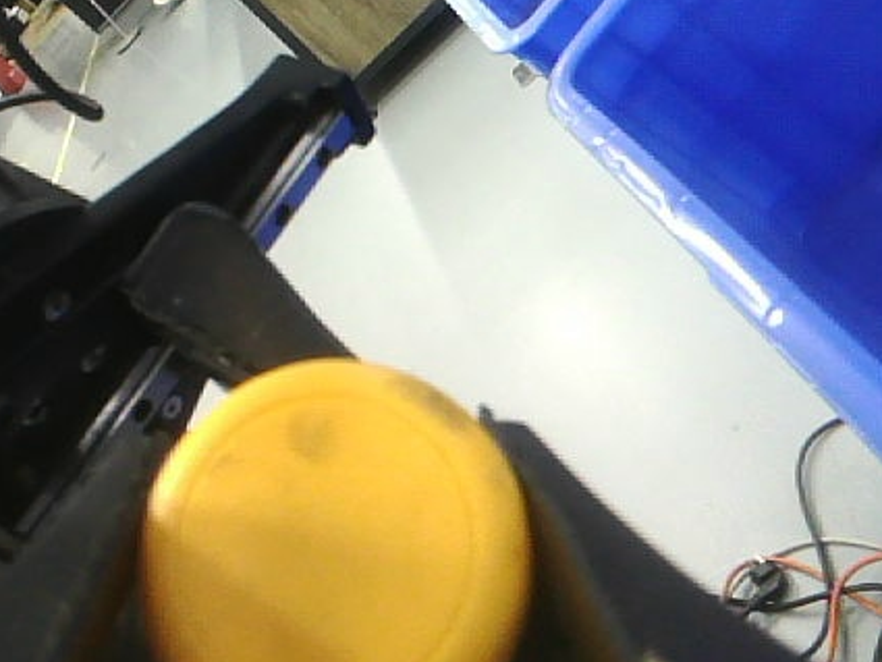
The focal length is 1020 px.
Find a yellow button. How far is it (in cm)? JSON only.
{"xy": [337, 555], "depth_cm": 9.4}
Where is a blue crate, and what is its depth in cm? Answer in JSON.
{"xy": [770, 77], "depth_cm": 48.8}
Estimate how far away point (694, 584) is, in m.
0.08
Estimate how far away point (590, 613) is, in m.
0.08
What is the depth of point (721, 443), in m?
1.42
